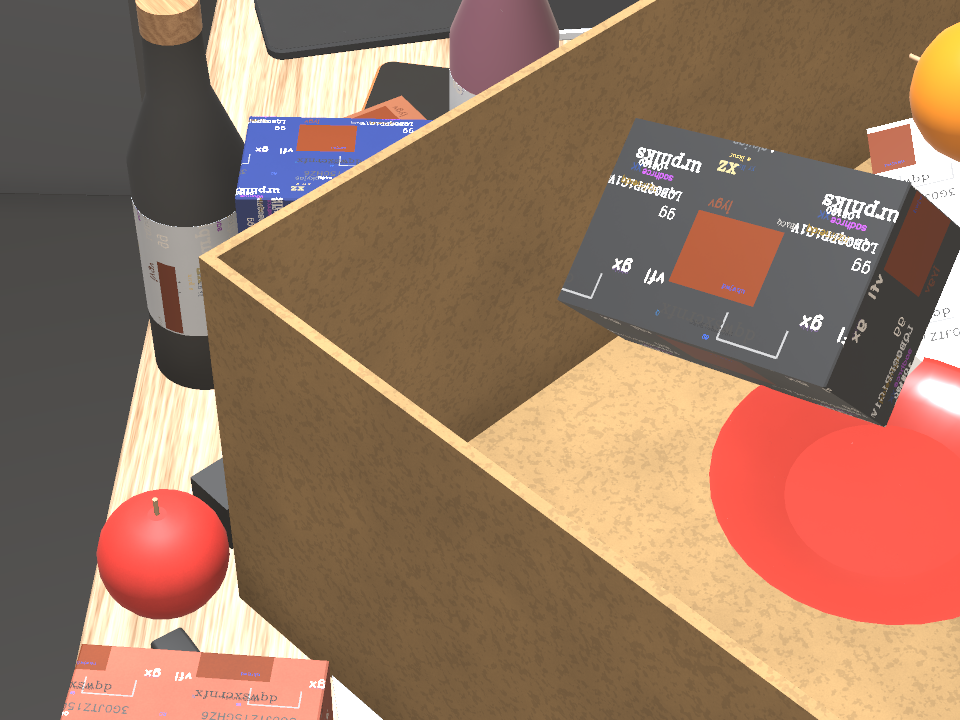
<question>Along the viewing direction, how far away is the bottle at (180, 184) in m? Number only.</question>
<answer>0.956</answer>
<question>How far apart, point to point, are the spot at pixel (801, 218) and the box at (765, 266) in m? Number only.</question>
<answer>0.026</answer>
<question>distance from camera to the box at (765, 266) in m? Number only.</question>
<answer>0.847</answer>
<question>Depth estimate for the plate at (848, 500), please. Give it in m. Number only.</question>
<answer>0.866</answer>
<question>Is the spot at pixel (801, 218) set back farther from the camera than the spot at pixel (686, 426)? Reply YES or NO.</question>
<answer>NO</answer>
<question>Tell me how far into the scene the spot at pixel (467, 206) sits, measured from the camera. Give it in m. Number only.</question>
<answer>0.911</answer>
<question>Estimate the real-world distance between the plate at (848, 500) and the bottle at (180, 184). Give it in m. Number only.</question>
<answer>0.357</answer>
